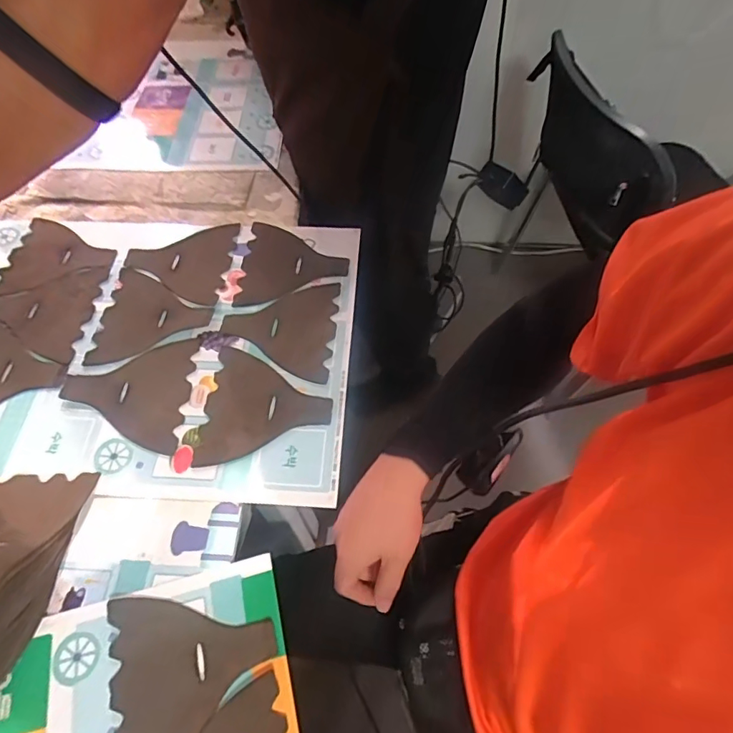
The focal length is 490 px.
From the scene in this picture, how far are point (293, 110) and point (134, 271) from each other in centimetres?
30.4

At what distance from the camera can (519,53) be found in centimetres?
99.9

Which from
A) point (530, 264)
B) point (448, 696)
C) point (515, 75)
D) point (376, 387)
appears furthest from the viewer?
point (530, 264)

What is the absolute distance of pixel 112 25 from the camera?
34.2cm

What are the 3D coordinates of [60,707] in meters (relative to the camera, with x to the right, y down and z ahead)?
(-0.262, 0.292, 0.421)

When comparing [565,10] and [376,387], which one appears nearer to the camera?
[565,10]

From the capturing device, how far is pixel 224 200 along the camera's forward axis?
0.75 metres

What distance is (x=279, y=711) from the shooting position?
41.6 centimetres

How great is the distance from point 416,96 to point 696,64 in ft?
2.91

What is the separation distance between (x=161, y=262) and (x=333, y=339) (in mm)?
280

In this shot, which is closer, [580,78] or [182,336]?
[182,336]

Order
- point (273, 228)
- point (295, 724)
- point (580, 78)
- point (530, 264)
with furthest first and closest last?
point (530, 264) > point (580, 78) > point (273, 228) > point (295, 724)

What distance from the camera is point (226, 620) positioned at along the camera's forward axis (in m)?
0.45

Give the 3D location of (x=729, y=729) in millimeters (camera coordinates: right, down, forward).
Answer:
(169, 169, 229)

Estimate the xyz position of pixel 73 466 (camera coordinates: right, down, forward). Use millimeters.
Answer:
(-318, 108, 533)

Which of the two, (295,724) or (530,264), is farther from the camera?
(530,264)

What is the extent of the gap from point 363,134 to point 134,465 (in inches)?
19.27

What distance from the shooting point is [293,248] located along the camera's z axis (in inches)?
27.38

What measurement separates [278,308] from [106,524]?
31.2 cm

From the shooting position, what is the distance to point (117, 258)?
691 mm

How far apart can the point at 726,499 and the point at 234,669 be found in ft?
1.32

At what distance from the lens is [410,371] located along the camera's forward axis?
1387mm

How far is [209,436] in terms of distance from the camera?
550mm
